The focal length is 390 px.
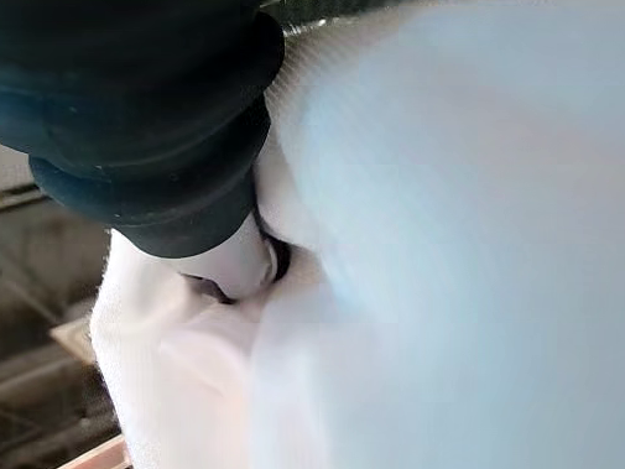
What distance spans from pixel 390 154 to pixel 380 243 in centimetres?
1.7

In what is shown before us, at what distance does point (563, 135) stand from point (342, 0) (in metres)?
0.056

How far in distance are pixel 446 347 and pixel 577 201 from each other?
3.3 centimetres

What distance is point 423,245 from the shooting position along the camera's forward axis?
7.2 cm

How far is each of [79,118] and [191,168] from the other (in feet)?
0.062

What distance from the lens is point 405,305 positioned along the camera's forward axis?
76mm

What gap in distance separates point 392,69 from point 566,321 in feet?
0.174

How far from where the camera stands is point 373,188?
7.4 centimetres

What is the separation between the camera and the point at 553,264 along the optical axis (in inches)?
2.65

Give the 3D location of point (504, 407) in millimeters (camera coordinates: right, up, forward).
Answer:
(33, -30, 68)

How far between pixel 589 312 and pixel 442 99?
1.71 inches

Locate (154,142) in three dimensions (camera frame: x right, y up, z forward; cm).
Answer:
(-2.5, 1.5, 6.2)

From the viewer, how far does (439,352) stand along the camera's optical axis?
73mm

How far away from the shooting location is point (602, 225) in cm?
6.6

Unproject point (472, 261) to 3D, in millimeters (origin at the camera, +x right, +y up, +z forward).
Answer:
(28, -5, 70)

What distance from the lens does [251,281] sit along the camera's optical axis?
93 mm

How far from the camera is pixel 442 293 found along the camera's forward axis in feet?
0.237

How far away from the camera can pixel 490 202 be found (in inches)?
2.71
